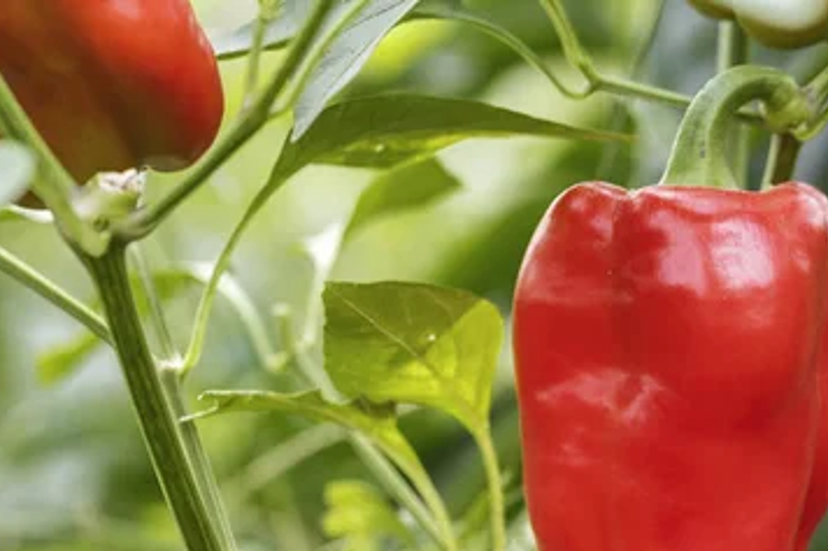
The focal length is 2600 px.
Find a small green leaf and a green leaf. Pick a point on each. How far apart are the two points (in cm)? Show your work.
Small green leaf: pixel (415, 347), depth ≈ 54.0 cm
Green leaf: pixel (405, 131), depth ≈ 53.7 cm
Gap in the image plane ≈ 4.5 cm
Depth gap = 54.0 − 53.7 = 0.3 cm
Straight-line distance = √(gap in the image plane² + depth gap²) = √(4.5² + 0.3²) = 4.5 cm
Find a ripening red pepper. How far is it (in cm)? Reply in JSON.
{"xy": [675, 473], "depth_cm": 53.5}
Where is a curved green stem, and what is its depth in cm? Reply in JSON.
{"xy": [719, 119], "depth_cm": 52.9}
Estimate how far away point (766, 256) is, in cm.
52.1
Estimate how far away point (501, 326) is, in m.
0.553
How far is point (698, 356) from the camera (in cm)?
52.5
